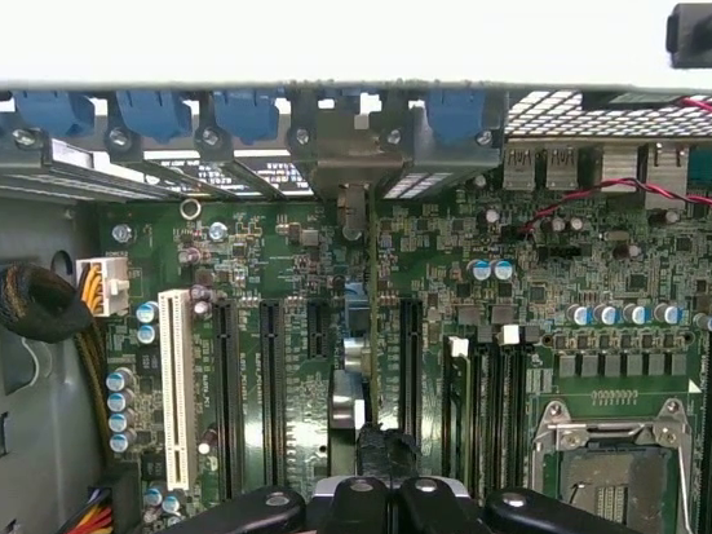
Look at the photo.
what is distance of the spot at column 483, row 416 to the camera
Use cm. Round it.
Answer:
23cm
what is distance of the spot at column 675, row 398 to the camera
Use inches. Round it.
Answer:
9in
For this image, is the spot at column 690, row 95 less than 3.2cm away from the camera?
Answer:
Nope
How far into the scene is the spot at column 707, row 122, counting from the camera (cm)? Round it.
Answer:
17cm
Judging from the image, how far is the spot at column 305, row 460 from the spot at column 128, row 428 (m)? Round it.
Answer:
0.08m
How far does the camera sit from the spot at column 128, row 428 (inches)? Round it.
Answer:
9in
